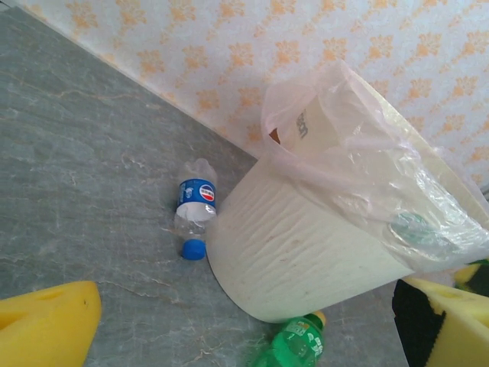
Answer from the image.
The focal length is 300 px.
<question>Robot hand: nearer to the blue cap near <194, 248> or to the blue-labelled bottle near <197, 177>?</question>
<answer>blue cap</answer>
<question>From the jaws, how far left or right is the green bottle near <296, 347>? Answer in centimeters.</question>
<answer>right by 6.5</answer>
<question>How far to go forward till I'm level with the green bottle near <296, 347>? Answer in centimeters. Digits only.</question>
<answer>17.9</answer>
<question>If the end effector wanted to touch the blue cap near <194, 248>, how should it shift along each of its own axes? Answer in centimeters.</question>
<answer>left by 6.7 / down by 17.9 / forward by 25.3</answer>
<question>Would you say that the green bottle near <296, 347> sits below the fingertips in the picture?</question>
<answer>yes</answer>
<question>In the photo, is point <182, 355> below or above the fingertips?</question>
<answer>below</answer>
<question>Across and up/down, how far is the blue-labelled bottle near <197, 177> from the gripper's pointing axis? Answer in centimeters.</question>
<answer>left by 7.2 / down by 11.7</answer>
